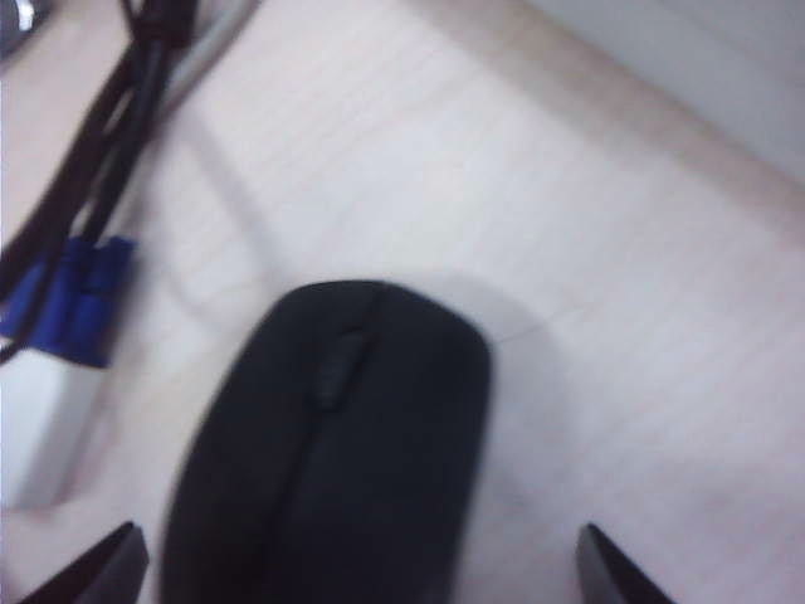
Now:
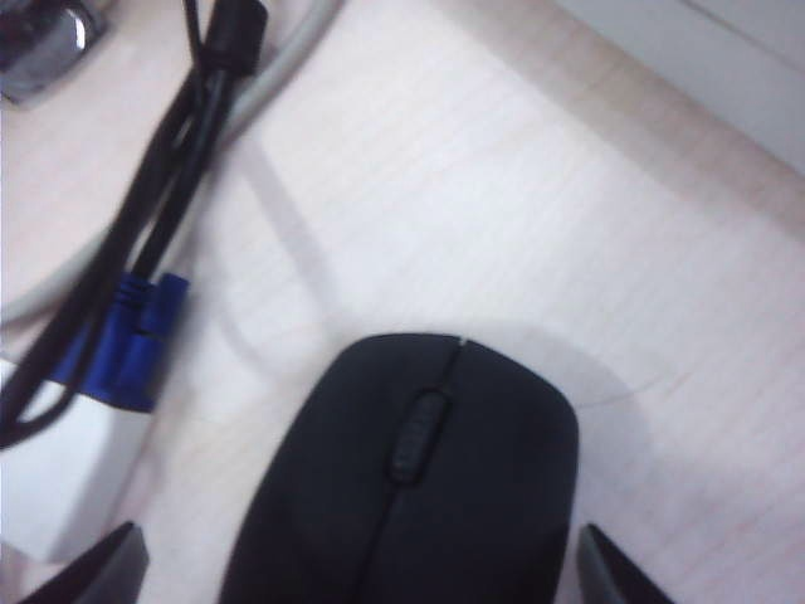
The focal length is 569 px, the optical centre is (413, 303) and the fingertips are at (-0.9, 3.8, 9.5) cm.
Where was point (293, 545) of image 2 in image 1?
[228, 472]
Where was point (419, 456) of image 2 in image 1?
[341, 387]
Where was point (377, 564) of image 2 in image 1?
[302, 484]
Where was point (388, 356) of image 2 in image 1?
[318, 301]
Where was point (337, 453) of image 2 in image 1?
[267, 388]
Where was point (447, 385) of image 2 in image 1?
[369, 324]
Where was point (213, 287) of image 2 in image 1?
[160, 249]
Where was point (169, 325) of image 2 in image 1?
[117, 285]
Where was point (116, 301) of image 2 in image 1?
[62, 264]
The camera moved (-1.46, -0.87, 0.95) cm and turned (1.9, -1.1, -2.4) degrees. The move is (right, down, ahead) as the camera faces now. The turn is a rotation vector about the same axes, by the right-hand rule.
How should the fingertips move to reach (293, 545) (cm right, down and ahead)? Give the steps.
Match in image 1: (228, 472)
Lens distortion: small
Without the rotation = (228, 472) rotated by (-1.9, 1.1, 2.4) degrees = (231, 484)
Parallax in x = 231 − 293 = -62 px
Pixels from centre = 231 − 413 = -182 px
Depth = (focal length × move right − pixels from centre × move ahead) ÷ parallax = (569 × (-1.46) − (-182) × 0.95) ÷ (-62) = (-830.74 − (-172.9)) ÷ (-62) = -657.84 ÷ (-62) = 10.6 cm
Right of the camera = (x − centre x) × depth ÷ focal length = (293 − 413) × 10.6 ÷ 569 = -2.2 cm
Down from the camera = (y − centre y) × depth ÷ focal length = (545 − 303) × 10.6 ÷ 569 = 4.5 cm
Offset = (right, down, depth) − fingertips = (-2.2, 4.5, 10.6) − (-0.9, 3.8, 9.5) = (-1.3, 0.7, 1.1) cm
Between the fingers? maybe
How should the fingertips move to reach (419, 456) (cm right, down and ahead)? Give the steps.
Match in image 1: (341, 387)
Lens distortion: small
Without the rotation = (341, 387) rotated by (-1.9, 1.1, 2.4) degrees = (348, 403)
Parallax in x = 348 − 419 = -71 px
Pixels from centre = 348 − 413 = -65 px
Depth = (focal length × move right − pixels from centre × move ahead) ÷ parallax = (569 × (-1.46) − (-65) × 0.95) ÷ (-71) = (-830.74 − (-61.75)) ÷ (-71) = -768.99 ÷ (-71) = 10.8 cm
Right of the camera = (x − centre x) × depth ÷ focal length = (419 − 413) × 10.8 ÷ 569 = 0.1 cm
Down from the camera = (y − centre y) × depth ÷ focal length = (456 − 303) × 10.8 ÷ 569 = 2.9 cm
Offset = (right, down, depth) − fingertips = (0.1, 2.9, 10.8) − (-0.9, 3.8, 9.5) = (1.0, -0.9, 1.3) cm
Between the fingers? no
